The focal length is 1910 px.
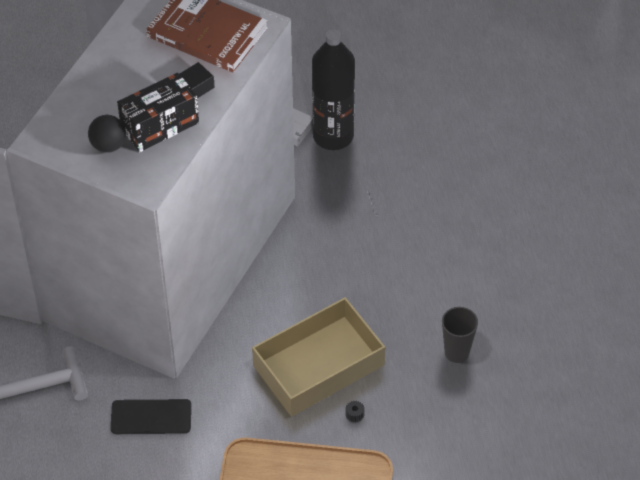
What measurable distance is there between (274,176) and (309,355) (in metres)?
0.364

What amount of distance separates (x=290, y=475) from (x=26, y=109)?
107.2 centimetres

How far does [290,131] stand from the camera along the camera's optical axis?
3.782 metres

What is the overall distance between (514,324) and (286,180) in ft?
1.789

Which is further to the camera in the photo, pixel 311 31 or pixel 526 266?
pixel 311 31

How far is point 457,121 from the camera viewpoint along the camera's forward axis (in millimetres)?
4091

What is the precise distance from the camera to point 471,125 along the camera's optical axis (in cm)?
408.4

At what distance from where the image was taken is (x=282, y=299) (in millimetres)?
3816

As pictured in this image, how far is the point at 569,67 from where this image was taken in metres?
4.181

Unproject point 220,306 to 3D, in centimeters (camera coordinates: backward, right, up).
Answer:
(-378.9, -19.7, -13.2)

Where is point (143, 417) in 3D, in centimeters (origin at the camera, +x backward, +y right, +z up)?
(-364.4, -33.7, -33.9)

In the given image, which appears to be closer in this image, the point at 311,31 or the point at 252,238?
the point at 252,238

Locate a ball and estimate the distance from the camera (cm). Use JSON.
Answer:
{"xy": [106, 133], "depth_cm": 330.5}

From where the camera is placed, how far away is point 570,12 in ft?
14.039

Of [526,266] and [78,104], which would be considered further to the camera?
[526,266]

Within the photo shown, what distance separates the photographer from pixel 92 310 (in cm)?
365.5

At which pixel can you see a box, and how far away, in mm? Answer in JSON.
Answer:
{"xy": [158, 111], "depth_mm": 3313}

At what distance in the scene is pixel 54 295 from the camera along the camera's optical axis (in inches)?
144.98

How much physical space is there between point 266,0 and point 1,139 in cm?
68.9
